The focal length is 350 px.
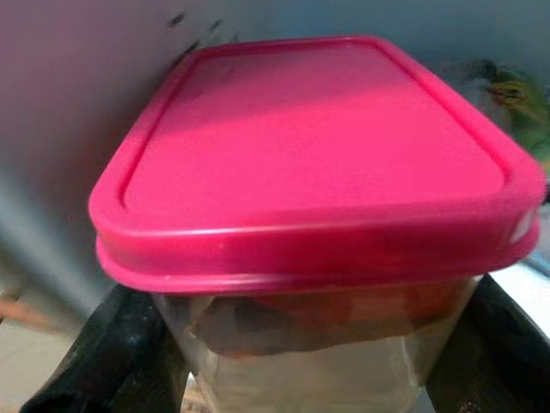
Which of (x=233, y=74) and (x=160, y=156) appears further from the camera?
(x=233, y=74)

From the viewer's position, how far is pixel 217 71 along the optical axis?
94 mm

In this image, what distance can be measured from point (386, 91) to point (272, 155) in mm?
34

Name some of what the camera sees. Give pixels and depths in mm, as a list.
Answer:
- tub (310, 172): 56 mm
- pink lid (310, 145): 62 mm

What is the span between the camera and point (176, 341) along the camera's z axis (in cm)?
6.5

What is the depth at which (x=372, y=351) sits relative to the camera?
6.4cm

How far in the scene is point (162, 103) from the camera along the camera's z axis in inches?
2.99

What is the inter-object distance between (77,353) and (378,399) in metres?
0.061

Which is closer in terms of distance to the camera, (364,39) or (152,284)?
(152,284)

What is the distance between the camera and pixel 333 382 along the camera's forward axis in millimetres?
71

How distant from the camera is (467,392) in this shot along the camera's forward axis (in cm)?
6.3

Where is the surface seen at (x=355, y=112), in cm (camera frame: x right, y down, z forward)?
(1.6, -1.8, 7.0)

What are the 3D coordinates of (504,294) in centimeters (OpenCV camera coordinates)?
(4.3, 1.7, 6.4)

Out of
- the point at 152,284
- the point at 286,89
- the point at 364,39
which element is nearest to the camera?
the point at 152,284

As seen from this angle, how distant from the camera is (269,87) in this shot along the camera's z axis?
8.3 centimetres

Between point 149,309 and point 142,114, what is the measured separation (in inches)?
1.54

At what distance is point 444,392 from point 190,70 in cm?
9.8

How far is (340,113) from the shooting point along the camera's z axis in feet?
0.229
